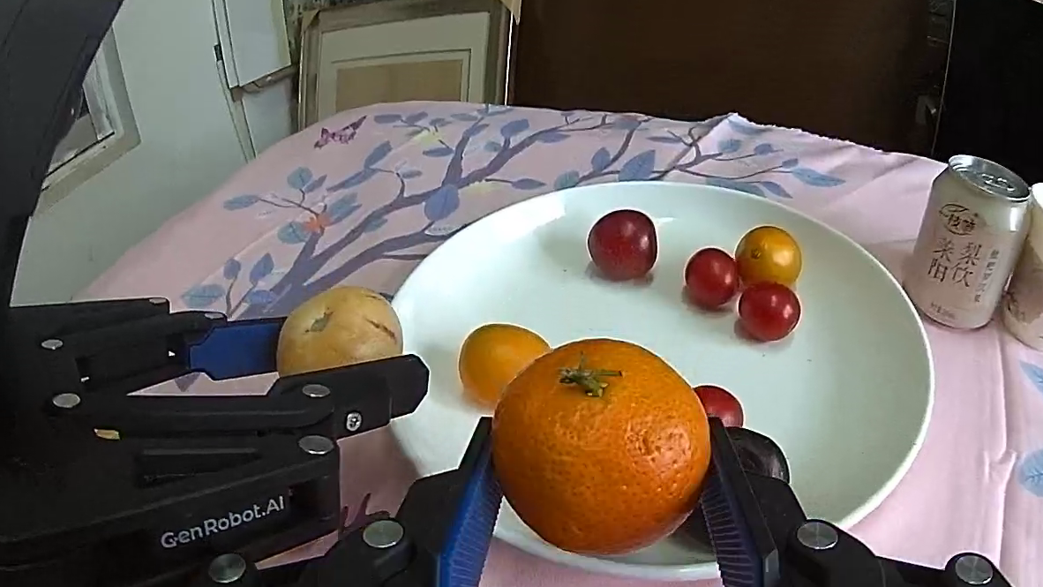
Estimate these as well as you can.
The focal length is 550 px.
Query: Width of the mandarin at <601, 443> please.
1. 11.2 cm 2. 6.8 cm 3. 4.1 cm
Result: 3.
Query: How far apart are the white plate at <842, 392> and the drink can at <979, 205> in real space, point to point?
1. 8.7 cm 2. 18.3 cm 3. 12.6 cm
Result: 3.
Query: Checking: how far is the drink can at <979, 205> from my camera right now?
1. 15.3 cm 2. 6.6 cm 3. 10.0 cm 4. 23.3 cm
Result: 4.
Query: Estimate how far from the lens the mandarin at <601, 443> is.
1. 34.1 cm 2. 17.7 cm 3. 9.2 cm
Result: 3.
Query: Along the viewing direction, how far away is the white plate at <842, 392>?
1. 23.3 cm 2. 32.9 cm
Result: 1.
